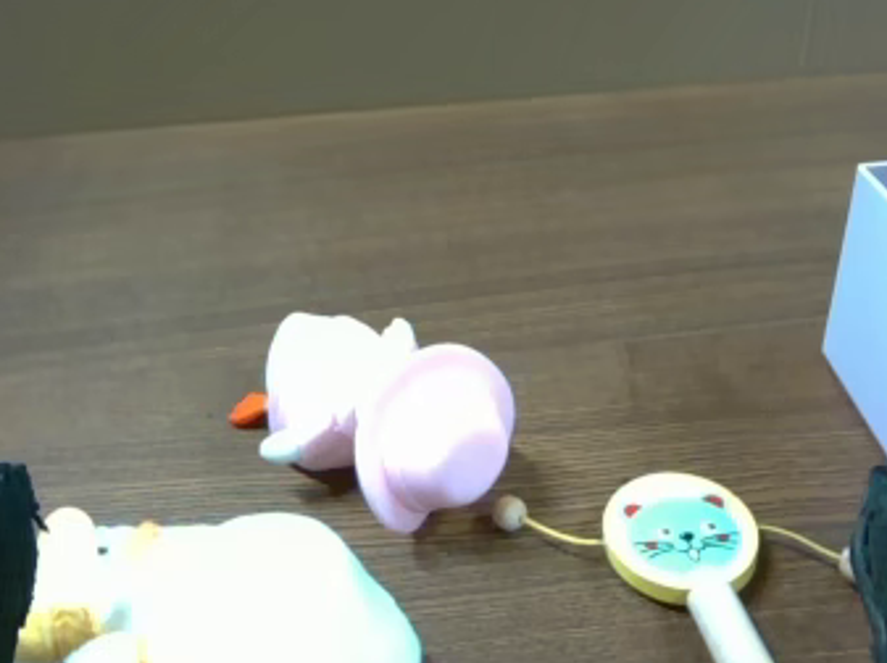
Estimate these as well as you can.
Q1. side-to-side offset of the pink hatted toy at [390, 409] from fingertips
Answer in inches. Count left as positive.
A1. +0.8

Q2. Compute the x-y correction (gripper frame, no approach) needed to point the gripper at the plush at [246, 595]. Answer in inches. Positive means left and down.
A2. +2.0, +4.2

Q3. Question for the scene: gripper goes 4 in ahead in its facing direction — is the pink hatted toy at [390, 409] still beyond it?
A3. Yes.

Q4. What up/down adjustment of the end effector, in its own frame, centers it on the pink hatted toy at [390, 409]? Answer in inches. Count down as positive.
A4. +4.4

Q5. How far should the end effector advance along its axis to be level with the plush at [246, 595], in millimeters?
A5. 76

